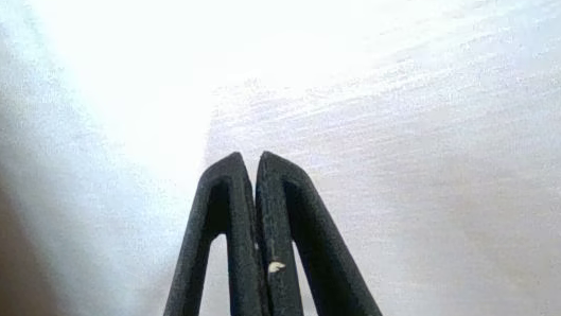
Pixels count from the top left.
is the camera less than 20 centimetres away from the spot at pixel column 523, row 6
A: No
B: Yes
Answer:
B
is the camera less than 20 centimetres away from the spot at pixel column 548, row 278
A: Yes
B: No
Answer:
A
is the camera less than 42 centimetres away from the spot at pixel column 196, row 115
A: Yes
B: No
Answer:
A
is the camera less than 40 centimetres away from the spot at pixel column 383, row 163
A: Yes
B: No
Answer:
A
is the camera less than 26 centimetres away from the spot at pixel column 396, row 253
A: No
B: Yes
Answer:
B
is the camera less than 30 centimetres away from the spot at pixel column 461, row 269
A: Yes
B: No
Answer:
A
Is the camera more than 10 centimetres away from the spot at pixel column 334, row 152?
A: No
B: Yes
Answer:
B
Not the pixel distance, the real one: how far is the spot at pixel column 461, row 269 from the spot at pixel column 334, row 152?
A: 6.4 centimetres
B: 4.0 centimetres
Answer:
B
